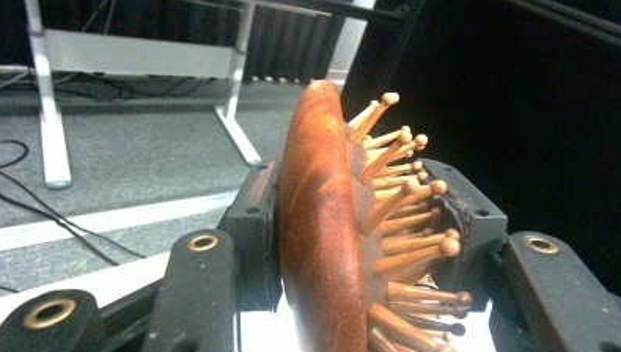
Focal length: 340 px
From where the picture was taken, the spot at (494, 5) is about 1.034 m away.
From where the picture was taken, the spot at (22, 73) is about 1.500 m away.
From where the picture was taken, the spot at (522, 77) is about 0.993 m away.
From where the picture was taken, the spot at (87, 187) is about 1.200 m away.
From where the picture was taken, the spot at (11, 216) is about 1.045 m away.
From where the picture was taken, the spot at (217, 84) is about 2.055 m away.
